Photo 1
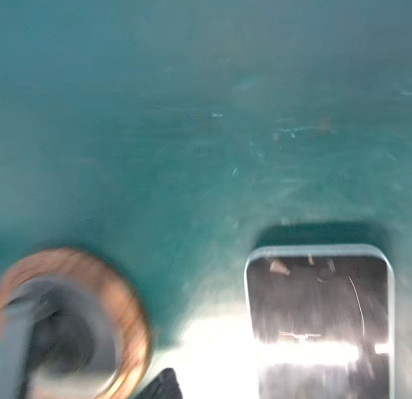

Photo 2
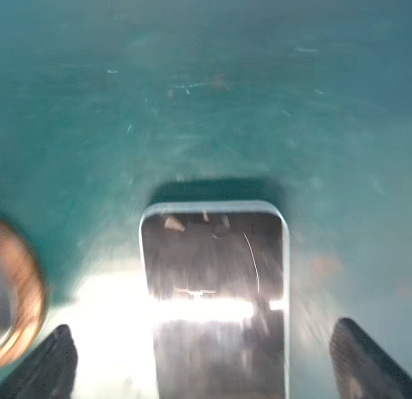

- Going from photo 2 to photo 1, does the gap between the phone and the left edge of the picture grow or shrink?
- grow
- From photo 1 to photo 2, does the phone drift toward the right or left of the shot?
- left
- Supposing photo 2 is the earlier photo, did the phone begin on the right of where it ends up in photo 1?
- no
